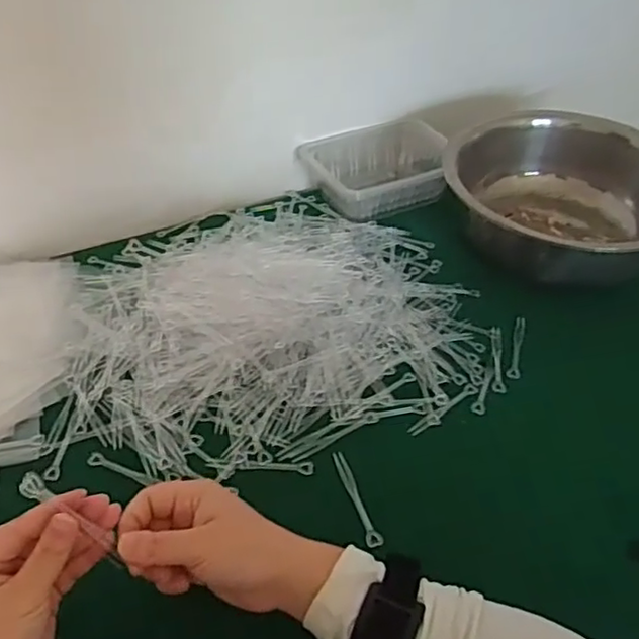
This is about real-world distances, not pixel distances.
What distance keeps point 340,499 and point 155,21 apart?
2.020 feet

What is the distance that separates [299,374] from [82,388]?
19.2cm

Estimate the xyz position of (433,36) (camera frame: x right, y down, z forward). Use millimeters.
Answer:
(208, -516, 1198)

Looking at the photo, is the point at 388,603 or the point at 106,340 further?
the point at 106,340

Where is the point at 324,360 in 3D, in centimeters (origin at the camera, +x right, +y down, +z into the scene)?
(0.4, 3.7, 59.7)

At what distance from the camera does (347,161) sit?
32.71 inches

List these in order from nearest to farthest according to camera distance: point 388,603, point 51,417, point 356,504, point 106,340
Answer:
point 388,603, point 356,504, point 51,417, point 106,340

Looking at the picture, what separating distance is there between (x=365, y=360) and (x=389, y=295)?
0.297 feet

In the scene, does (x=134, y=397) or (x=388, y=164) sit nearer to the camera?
(x=134, y=397)

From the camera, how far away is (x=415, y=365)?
60.9cm

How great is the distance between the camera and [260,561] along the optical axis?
40.2 cm

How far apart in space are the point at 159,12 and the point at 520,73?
679 mm

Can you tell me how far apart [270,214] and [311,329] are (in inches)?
8.71

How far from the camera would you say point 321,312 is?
0.619 meters

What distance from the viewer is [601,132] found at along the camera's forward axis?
0.709m

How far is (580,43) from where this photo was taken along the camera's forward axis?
1100mm

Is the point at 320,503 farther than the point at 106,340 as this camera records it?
No

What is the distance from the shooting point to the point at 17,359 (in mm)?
589

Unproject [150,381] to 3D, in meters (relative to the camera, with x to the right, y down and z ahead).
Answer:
(-0.147, 0.054, 0.570)

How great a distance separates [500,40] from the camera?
3.839 feet

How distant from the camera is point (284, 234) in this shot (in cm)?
73.9

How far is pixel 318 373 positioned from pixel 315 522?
139mm

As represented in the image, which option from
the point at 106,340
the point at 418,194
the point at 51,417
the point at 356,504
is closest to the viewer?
the point at 356,504
